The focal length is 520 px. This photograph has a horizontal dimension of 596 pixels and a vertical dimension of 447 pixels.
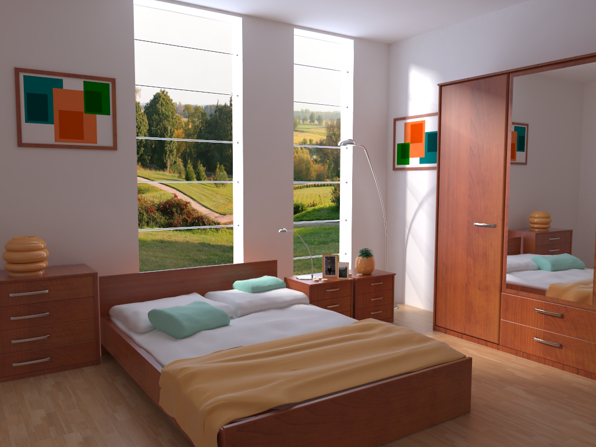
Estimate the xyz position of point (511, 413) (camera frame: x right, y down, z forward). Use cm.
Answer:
(112, 100, 272)

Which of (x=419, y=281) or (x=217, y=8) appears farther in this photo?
(x=419, y=281)

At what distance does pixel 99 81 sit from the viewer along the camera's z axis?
3682mm

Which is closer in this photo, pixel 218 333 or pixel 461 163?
pixel 218 333

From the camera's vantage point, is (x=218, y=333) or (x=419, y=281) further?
(x=419, y=281)

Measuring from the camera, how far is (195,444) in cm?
211

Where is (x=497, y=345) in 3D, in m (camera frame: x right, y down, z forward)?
(1.45, 0.89, 3.75)

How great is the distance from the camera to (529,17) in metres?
3.93

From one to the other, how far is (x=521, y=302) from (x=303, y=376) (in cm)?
198

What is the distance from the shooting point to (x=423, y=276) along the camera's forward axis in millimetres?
4934

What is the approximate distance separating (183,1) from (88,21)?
2.42 ft

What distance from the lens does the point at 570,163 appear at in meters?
3.25

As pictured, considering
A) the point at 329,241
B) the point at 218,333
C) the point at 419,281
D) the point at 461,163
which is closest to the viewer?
the point at 218,333

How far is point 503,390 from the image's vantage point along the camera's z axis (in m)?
3.02

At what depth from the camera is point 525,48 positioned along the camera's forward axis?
3964mm

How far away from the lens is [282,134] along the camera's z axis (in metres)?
4.56

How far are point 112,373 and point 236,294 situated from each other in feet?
3.19

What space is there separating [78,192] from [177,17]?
3267 mm

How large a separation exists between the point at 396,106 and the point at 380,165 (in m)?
0.60

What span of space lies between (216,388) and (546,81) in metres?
2.79

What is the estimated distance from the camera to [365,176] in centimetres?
512

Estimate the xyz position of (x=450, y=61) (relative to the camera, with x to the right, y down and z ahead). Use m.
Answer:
(1.35, -1.43, 4.56)

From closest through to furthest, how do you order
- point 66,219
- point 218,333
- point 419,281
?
point 218,333 < point 66,219 < point 419,281
